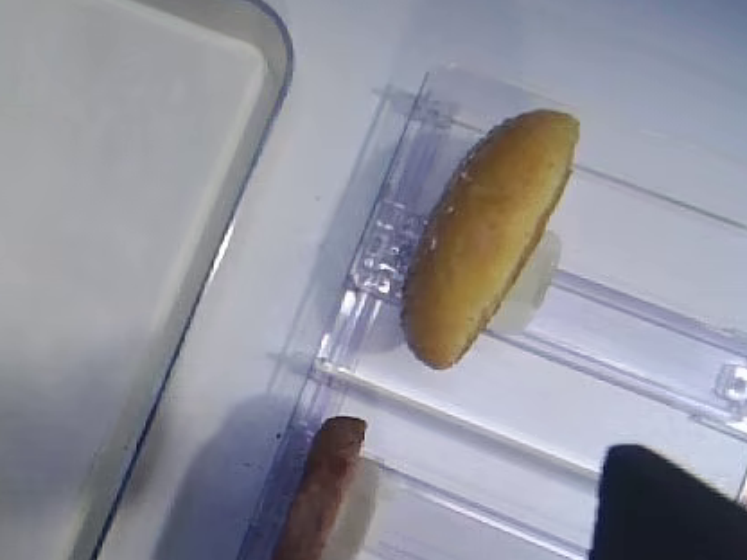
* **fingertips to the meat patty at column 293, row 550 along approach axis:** 11.1 centimeters
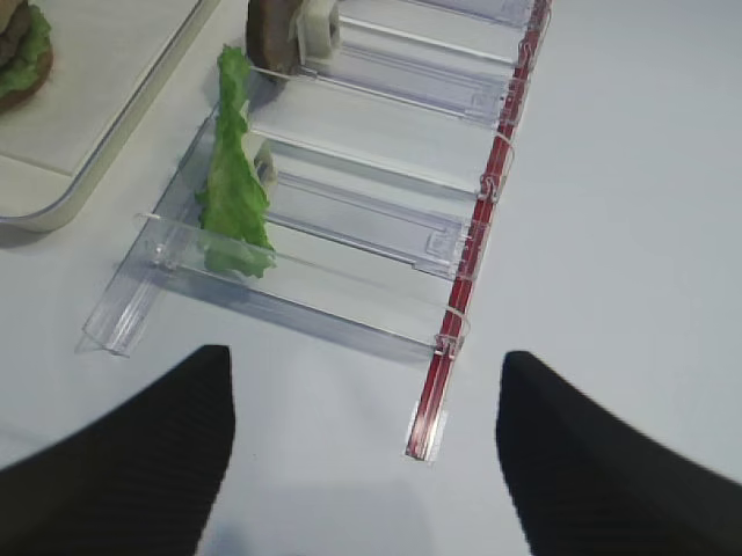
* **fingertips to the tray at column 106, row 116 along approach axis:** 27.1 centimeters
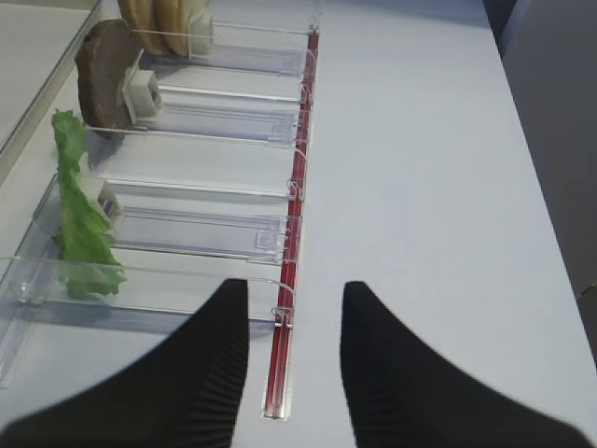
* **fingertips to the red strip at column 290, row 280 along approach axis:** 17.0 centimeters
